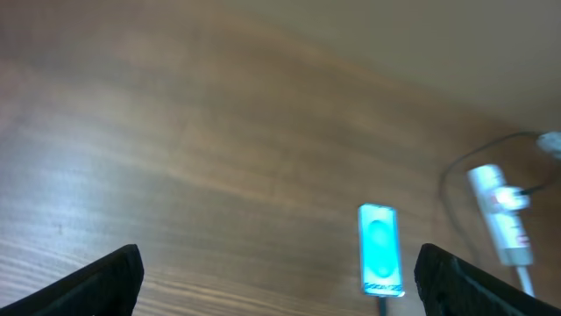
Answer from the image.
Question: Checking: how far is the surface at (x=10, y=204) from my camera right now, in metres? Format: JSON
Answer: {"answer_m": 0.340}

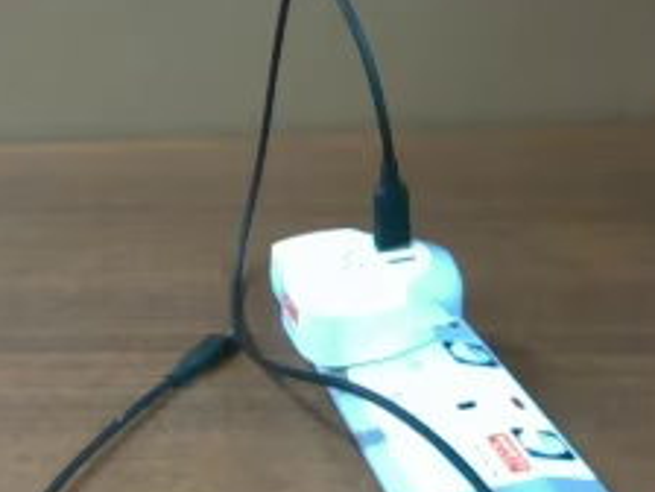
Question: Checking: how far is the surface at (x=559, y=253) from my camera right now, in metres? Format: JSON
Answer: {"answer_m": 0.503}

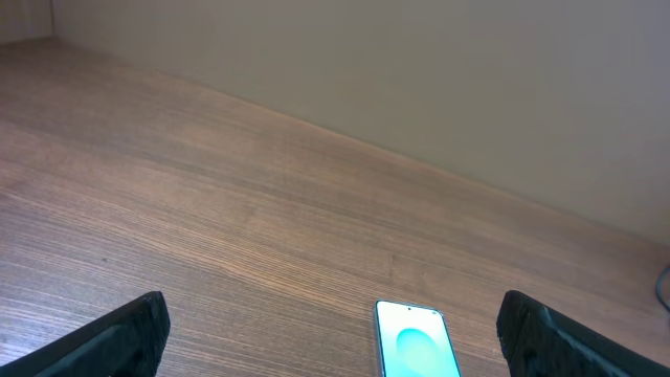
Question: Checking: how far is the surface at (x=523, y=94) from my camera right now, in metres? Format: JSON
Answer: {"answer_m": 0.553}

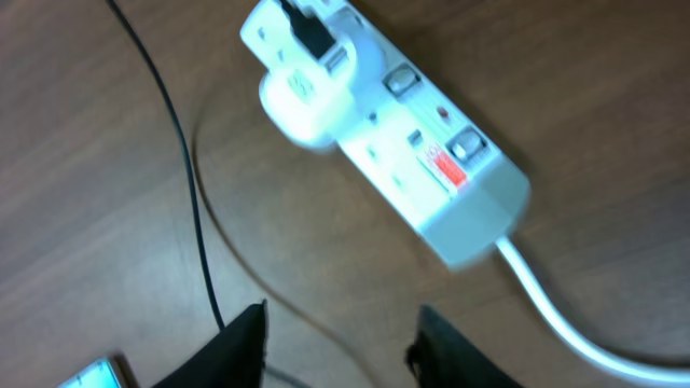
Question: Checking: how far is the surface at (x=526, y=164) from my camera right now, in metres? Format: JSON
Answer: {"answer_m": 0.208}

